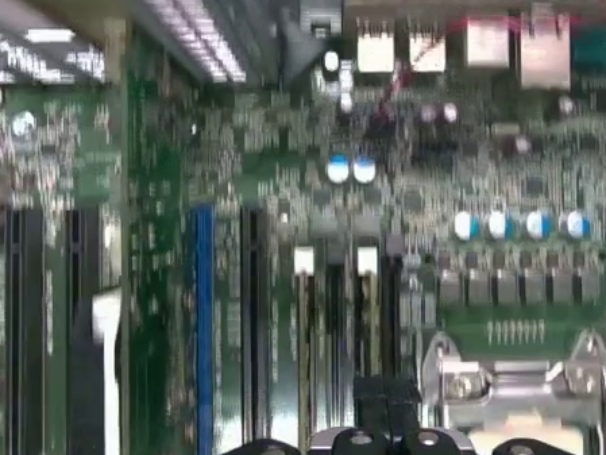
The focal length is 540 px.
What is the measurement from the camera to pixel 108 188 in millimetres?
200

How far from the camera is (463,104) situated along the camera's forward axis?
19.1cm

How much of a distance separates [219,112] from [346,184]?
0.053 meters

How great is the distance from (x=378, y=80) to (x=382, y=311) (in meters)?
0.083

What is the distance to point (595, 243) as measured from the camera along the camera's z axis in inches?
7.50

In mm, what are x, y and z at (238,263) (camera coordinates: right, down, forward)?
(-23, 13, 197)

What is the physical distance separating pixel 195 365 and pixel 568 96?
0.544ft

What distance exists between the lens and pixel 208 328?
0.197 m

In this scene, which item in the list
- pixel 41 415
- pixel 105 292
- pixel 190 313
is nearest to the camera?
pixel 105 292

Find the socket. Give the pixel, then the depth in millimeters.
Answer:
(521, 384), 190 millimeters

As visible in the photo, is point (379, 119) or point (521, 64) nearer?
point (521, 64)

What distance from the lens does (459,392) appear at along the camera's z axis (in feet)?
0.629

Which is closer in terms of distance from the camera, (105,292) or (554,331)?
(105,292)

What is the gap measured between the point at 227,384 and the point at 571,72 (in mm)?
172

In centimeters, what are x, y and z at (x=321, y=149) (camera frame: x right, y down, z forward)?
(0.7, -2.9, 19.5)

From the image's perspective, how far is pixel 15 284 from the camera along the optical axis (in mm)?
199

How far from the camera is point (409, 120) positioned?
0.628 feet

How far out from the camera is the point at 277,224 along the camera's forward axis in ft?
0.644
